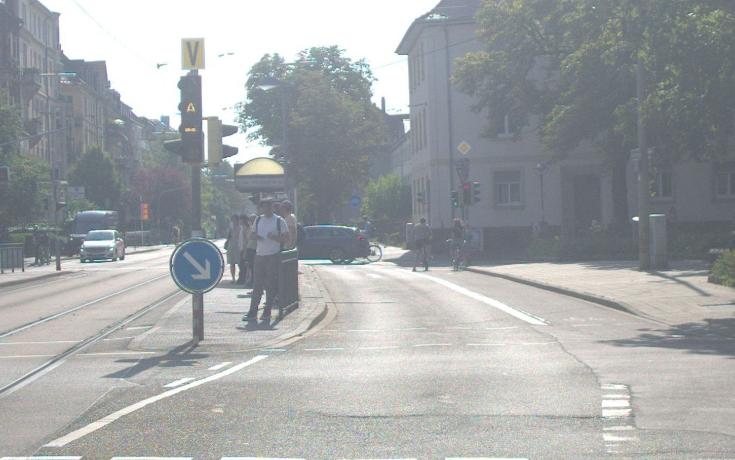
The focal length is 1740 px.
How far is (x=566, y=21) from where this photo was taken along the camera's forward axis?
67634mm

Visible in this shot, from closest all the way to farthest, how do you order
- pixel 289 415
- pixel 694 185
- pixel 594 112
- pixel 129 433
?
1. pixel 129 433
2. pixel 289 415
3. pixel 594 112
4. pixel 694 185

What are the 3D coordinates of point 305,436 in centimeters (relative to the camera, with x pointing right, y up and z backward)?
(-44, -144, -1216)

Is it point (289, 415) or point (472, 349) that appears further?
point (472, 349)

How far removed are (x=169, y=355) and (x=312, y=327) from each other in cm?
494

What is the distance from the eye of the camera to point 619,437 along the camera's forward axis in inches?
474

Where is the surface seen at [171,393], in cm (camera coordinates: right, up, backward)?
(-171, -142, -1518)

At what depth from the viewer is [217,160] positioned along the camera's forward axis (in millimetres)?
21299

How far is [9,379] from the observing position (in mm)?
16978

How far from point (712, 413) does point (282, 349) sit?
7.77 m

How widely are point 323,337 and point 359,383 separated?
20.8 ft

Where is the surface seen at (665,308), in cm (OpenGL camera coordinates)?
(494, -128, -2882)

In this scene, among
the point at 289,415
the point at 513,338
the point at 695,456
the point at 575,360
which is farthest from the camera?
the point at 513,338

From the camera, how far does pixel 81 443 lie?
11.7 m

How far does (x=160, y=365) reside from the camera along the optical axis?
1822 centimetres

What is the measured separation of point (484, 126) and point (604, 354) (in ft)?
191

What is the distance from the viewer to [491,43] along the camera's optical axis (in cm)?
7646

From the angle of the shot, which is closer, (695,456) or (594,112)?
(695,456)

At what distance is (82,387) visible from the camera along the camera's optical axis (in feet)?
51.8

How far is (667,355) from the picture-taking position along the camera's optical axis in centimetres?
1877

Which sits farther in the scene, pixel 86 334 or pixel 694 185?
pixel 694 185

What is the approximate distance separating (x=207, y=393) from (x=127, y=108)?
22.6 feet

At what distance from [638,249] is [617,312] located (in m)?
22.8
